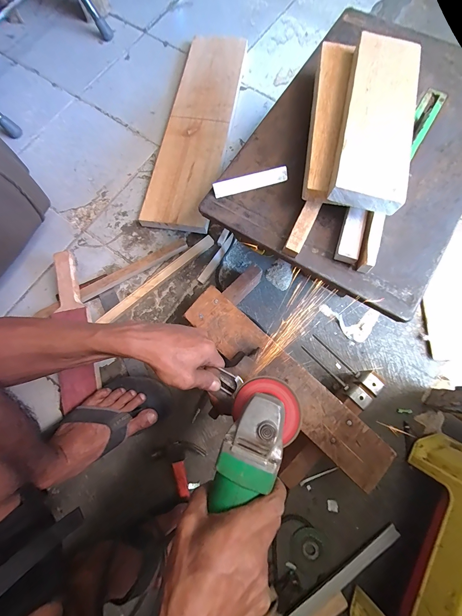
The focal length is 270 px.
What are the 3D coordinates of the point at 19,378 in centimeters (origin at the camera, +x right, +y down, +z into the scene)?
(-24.1, 8.1, 30.7)

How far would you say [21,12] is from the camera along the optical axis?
2.398ft

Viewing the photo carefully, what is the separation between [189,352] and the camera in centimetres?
32.7

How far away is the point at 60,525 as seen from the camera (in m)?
0.36

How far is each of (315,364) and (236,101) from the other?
705 mm

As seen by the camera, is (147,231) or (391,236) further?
(147,231)

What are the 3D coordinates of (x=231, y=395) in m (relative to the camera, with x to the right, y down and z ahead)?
(0.000, 0.124, 0.380)

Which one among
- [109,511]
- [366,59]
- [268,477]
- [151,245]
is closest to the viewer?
[268,477]

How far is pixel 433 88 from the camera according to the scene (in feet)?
1.44

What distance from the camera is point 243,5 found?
0.84m

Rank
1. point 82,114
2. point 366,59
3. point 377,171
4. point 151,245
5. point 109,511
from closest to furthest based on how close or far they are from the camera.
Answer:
point 377,171 → point 366,59 → point 109,511 → point 151,245 → point 82,114

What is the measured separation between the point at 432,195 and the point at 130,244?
23.07 inches

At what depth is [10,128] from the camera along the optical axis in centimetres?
69.3

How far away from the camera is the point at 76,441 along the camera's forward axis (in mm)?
456

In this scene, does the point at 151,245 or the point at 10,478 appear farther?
the point at 151,245

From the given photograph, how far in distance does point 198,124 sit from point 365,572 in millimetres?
1007

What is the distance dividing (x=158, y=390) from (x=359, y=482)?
1.242 ft

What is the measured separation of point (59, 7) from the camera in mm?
831

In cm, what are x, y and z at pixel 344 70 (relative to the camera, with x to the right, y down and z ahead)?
(17.0, -35.5, 40.1)

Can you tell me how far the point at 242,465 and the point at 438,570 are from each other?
1.122ft

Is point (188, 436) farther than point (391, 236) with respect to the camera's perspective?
Yes

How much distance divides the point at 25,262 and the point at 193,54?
72.9cm

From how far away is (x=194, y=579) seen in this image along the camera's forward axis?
23.3 centimetres
